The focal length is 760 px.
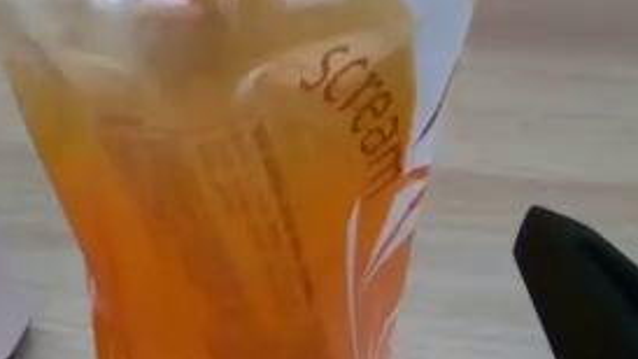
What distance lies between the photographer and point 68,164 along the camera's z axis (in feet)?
0.33

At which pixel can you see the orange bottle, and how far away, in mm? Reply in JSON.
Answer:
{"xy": [243, 290], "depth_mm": 110}

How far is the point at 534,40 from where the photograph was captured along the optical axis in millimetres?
354

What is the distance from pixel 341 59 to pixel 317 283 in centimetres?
3.9

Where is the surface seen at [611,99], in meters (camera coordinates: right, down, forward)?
(0.109, -0.029, 0.324)

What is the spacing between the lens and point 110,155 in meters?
0.09

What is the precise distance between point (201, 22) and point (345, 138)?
0.98 inches

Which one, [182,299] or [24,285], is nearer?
[182,299]

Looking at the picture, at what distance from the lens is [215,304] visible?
112 millimetres

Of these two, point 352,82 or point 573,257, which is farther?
point 573,257

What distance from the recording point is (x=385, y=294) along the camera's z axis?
132 mm

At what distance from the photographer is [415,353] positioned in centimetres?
23.1

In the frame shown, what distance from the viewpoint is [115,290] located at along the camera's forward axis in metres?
0.12

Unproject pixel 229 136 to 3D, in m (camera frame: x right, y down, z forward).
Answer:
(-0.011, -0.005, 0.090)

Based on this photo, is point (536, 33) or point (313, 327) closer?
point (313, 327)

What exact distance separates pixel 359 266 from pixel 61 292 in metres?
0.16

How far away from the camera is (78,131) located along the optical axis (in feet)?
0.31

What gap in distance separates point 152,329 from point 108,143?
0.04 metres
